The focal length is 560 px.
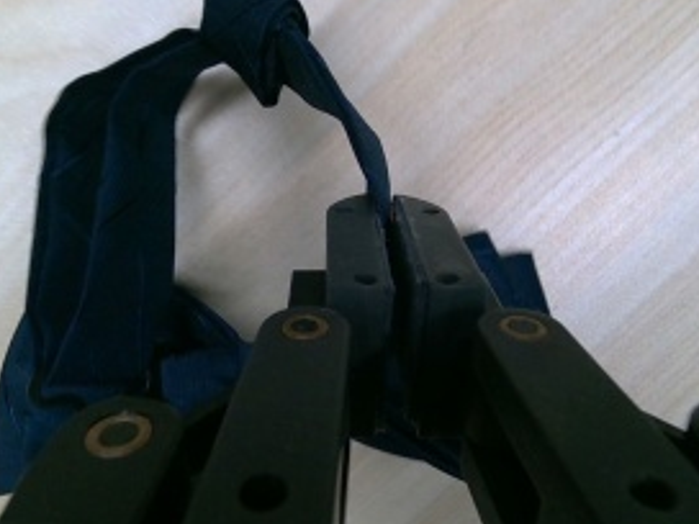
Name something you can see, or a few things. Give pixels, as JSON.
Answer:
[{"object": "dark blue knotted cloth band", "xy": [109, 217]}]

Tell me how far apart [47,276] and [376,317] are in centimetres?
6.9

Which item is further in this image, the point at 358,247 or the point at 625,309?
the point at 625,309

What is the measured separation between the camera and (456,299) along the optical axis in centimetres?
8.3

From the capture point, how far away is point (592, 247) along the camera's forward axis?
13.1 cm

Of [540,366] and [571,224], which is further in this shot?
[571,224]

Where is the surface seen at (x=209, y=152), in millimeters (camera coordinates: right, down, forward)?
(-32, -25, 126)

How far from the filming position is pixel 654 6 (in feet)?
0.42

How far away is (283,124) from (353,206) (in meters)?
0.03

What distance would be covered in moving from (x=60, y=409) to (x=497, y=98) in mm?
113

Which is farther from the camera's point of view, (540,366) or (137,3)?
(137,3)

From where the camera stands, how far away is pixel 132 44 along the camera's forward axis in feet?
0.41

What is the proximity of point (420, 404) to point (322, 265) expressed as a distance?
49 mm

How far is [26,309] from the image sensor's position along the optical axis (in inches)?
4.76

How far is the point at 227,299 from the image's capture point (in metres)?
0.12

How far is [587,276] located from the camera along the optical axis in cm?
13.1

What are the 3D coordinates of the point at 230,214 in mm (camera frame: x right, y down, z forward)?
(-27, -11, 127)

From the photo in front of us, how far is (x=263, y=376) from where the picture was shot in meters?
0.07
